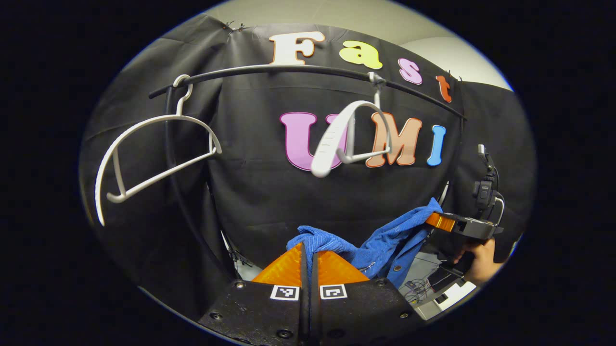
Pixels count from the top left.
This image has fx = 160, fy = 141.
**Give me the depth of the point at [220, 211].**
64.8 centimeters

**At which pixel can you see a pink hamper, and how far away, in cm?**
I'd need a view that shows the pink hamper, and this one doesn't.

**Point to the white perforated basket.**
This photo doesn't show any white perforated basket.

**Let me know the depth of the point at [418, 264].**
90.8 centimeters

